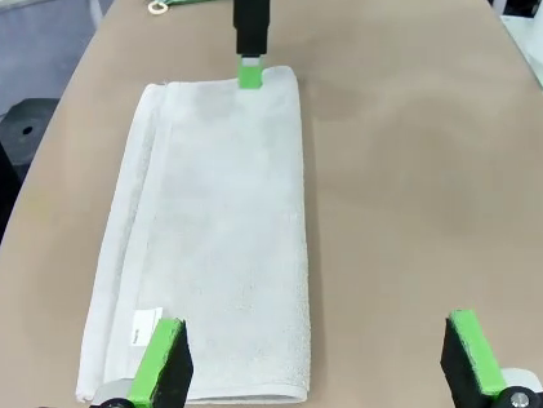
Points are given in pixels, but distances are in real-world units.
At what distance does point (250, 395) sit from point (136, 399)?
0.234m

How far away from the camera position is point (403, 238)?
0.388 metres

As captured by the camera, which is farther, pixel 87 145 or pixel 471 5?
pixel 471 5

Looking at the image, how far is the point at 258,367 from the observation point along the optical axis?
1.076 ft

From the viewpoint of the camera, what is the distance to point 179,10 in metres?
0.649

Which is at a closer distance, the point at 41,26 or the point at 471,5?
the point at 471,5

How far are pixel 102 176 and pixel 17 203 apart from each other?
0.101 meters

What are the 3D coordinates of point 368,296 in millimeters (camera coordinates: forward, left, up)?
(358, -75, -73)

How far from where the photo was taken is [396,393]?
0.310 metres

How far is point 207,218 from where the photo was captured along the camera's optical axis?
41.3 cm

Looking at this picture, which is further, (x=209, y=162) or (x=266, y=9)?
(x=209, y=162)

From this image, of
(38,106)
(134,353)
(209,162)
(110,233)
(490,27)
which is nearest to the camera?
(134,353)

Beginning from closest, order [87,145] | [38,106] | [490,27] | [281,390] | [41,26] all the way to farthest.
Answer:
[281,390] < [87,145] < [490,27] < [38,106] < [41,26]

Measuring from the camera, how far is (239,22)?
1.291 feet

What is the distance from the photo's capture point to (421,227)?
39.3 cm

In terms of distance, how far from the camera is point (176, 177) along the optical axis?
1.459ft

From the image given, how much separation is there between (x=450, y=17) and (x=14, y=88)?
2.164 m

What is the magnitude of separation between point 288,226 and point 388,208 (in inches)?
3.60

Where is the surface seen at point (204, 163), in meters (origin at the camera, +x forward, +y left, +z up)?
(0.453, 0.066, 0.039)

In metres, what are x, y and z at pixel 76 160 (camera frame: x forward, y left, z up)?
(0.475, 0.210, 0.046)

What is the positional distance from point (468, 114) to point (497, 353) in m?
0.270

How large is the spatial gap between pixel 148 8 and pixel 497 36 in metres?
0.512

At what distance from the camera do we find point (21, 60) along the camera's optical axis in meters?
2.235
